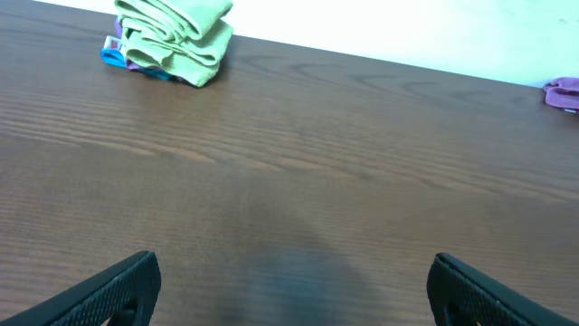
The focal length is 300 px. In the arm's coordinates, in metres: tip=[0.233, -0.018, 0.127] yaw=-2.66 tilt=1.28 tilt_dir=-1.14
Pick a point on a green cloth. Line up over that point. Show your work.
Green cloth: at (177, 34)
Going straight down, the gripper lands: below the image
Error right in the image ~ -0.134 m
Error up in the image ~ 0.331 m
Image right, in the arm's axes = (cos(yaw), sin(yaw)) = (cos(-2.66), sin(-2.66)) = (-0.886, -0.463)
Image up, in the arm's axes = (-sin(yaw), cos(yaw)) = (0.463, -0.886)
Move = error right * image right + error up * image up = -0.134 * (-0.886, -0.463) + 0.331 * (0.463, -0.886) = (0.272, -0.231) m
Goal = tip + move = (0.233, -0.018) + (0.272, -0.231) = (0.505, -0.249) m
Length of the move = sqrt(0.272**2 + (-0.231)**2) = 0.357 m
Lined up before the move (within 0.02 m)? 0.357 >= 0.02, so no
